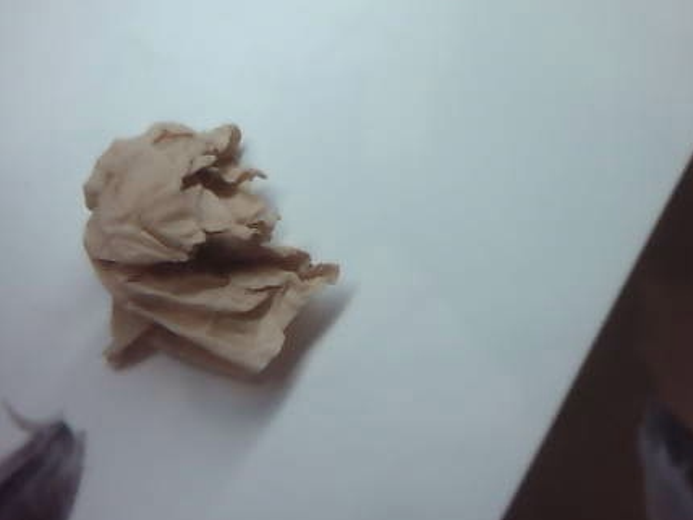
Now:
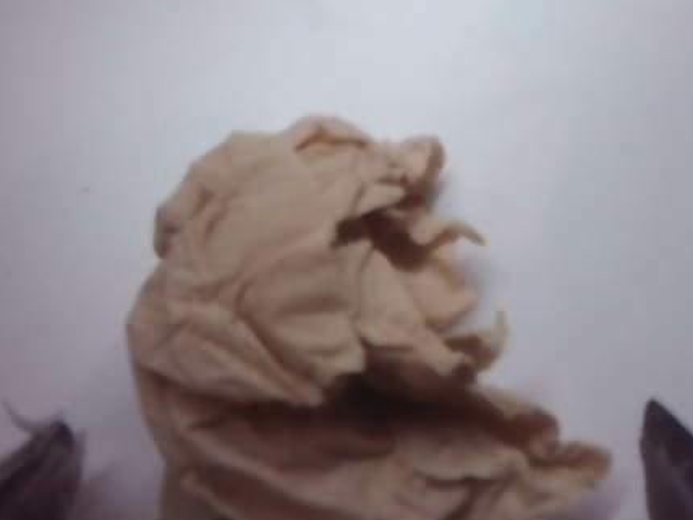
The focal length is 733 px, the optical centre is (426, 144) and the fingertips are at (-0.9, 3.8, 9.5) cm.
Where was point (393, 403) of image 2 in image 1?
[226, 262]
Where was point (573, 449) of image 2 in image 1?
[319, 266]
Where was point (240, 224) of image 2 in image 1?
[131, 185]
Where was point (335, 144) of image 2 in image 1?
[174, 137]
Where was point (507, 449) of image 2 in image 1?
[286, 272]
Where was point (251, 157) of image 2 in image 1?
[130, 152]
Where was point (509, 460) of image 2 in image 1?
[287, 276]
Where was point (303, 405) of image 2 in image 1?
[179, 261]
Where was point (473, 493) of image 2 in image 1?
[272, 293]
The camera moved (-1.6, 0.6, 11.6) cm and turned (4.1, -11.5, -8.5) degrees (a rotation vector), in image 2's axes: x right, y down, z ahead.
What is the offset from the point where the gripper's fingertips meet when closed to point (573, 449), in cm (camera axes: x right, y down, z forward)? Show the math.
Match in image 1: (319, 266)
Lens distortion: small
Without the rotation = (319, 266) rotated by (-4.1, 11.5, 8.5) degrees = (445, 313)
Disparity in y = 313 − 449 = -136 px
Pixels from centre = 313 − 144 = 169 px
Depth = (focal length × move down − pixels from centre × move ahead) ÷ disparity = (733 × 0.6 − 169 × 11.6) ÷ (-136) = (439.8 − 1960.4) ÷ (-136) = -1520.6 ÷ (-136) = 11.2 cm
Right of the camera = (x − centre x) × depth ÷ focal length = (573 − 426) × 11.2 ÷ 733 = 2.2 cm
Down from the camera = (y − centre y) × depth ÷ focal length = (449 − 144) × 11.2 ÷ 733 = 4.7 cm
Offset = (right, down, depth) − fingertips = (2.2, 4.7, 11.2) − (-0.9, 3.8, 9.5) = (3.1, 0.9, 1.7) cm
Would the fingertips close on that exact spot? maybe
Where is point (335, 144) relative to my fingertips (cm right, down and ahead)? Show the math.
Match in image 1: (174, 137)
Lens distortion: small, but the parallax is too slight for a reliable depth
Estimated depth ≈ 11.7 cm
Right of the camera = (x − centre x) × depth ÷ focal length = (335 − 426) × 11.7 ÷ 733 = -1.5 cm
Down from the camera = (y − centre y) × depth ÷ focal length = (144 − 144) × 11.7 ÷ 733 = 0.0 cm
Offset = (right, down, depth) − fingertips = (-1.5, 0.0, 11.7) − (-0.9, 3.8, 9.5) = (-0.6, -3.8, 2.2) cm
Would the fingertips close on that exact spot? no
